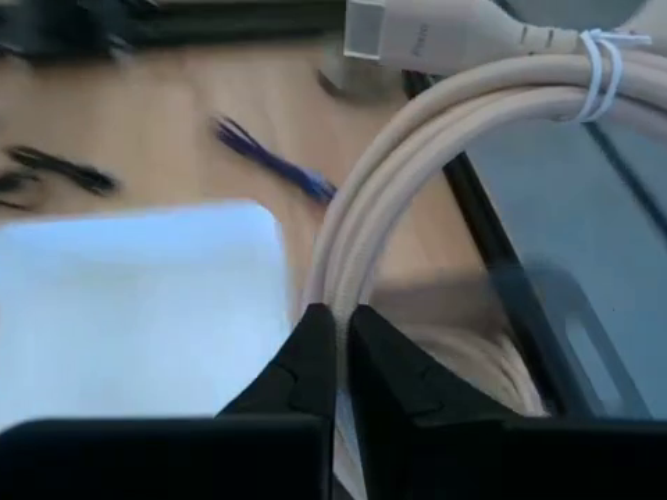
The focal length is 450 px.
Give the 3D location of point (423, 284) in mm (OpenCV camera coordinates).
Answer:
(60, 23, 315)

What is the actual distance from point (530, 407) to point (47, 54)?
54.9cm

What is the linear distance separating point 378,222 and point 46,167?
0.40 meters

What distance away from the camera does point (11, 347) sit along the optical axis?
0.30 m

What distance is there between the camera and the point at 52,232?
0.29m

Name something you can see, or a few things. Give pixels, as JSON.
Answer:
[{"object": "coiled cream USB cable", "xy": [468, 152]}]

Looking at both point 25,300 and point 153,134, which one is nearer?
point 25,300

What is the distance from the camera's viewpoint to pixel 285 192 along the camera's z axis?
42.4 cm

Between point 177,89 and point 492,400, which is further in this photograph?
point 177,89

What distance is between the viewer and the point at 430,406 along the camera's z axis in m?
0.06

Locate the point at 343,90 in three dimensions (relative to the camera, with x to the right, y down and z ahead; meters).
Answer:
(0.010, -0.169, 0.485)

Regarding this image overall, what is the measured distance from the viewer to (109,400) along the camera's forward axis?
0.31m

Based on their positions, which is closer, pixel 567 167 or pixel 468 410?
pixel 468 410

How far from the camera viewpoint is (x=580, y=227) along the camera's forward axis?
156.6 centimetres

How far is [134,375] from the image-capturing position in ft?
1.04

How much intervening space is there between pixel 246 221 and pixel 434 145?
9.31 inches

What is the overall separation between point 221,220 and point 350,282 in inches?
8.96

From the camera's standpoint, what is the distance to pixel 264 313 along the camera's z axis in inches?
14.00
